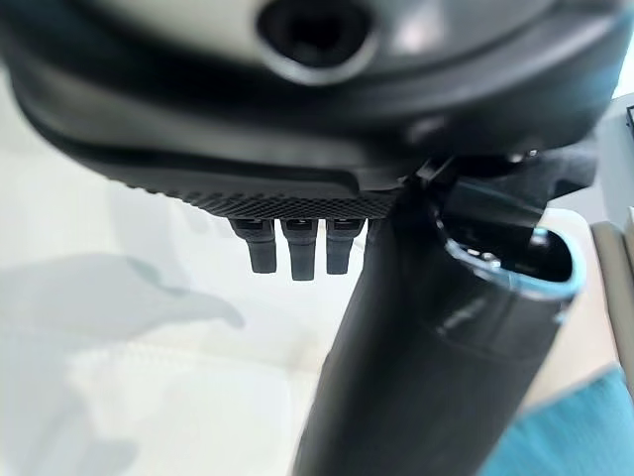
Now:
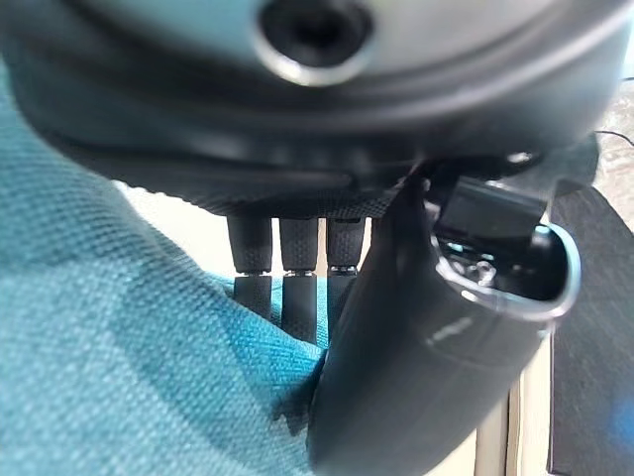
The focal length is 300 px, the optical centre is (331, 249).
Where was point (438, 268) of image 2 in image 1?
moved
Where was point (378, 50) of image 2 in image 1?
moved
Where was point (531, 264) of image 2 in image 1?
on the gripper
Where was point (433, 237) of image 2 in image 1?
moved
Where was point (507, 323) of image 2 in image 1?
on the gripper
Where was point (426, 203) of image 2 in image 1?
moved
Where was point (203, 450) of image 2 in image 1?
out of view
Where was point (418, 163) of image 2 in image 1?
on the gripper
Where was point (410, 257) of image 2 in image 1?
on the gripper
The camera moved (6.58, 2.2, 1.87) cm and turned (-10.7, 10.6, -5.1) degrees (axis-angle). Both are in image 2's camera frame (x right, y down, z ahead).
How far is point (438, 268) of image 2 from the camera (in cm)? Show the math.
Same point in image 1: it moved, so can't triangulate
Estimated depth ≈ 5.9 cm
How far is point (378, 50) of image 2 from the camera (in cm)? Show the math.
Same point in image 1: it moved, so can't triangulate
Estimated depth ≈ 4.6 cm
